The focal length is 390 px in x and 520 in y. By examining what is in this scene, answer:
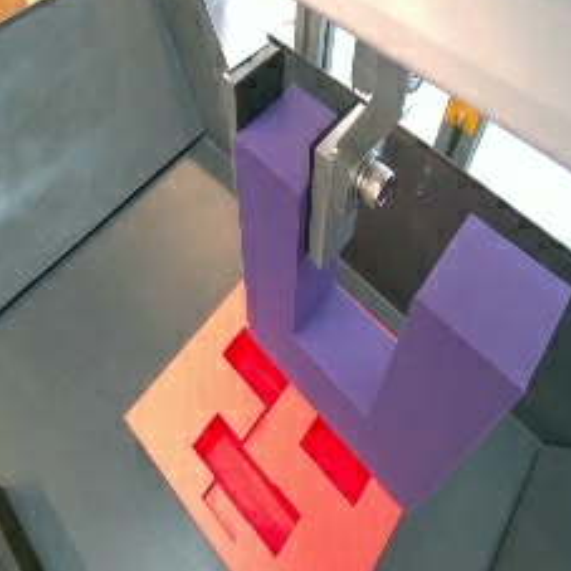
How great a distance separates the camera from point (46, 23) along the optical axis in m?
0.486

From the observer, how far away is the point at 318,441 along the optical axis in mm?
390

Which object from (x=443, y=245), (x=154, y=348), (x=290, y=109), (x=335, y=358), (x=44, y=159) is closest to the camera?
(x=290, y=109)

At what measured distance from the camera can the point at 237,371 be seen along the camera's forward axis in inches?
16.47

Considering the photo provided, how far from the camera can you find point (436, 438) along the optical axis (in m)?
0.141

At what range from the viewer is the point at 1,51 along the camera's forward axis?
45.9cm

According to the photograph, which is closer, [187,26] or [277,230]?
[277,230]

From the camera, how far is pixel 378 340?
188 millimetres

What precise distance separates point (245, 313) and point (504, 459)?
0.295 metres

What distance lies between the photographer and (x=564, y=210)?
16.46 inches

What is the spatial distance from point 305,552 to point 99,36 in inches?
21.10

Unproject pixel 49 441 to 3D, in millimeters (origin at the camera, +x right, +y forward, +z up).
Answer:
(-251, 402, -124)

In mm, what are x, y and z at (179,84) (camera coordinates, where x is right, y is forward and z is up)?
(-158, 580, 226)

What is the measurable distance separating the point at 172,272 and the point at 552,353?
0.419 m

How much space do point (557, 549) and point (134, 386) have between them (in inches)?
16.66

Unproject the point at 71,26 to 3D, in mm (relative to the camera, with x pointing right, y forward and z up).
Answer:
(-281, 502, 256)

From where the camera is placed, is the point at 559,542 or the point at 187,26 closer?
the point at 559,542

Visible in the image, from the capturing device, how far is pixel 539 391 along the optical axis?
406mm

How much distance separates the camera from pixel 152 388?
1.231 feet

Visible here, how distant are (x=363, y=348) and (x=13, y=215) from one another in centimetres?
47.1

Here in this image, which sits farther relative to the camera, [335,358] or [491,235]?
[335,358]

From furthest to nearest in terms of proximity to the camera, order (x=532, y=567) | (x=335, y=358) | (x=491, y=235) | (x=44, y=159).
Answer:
(x=44, y=159) → (x=532, y=567) → (x=335, y=358) → (x=491, y=235)

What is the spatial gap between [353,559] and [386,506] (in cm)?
4.4
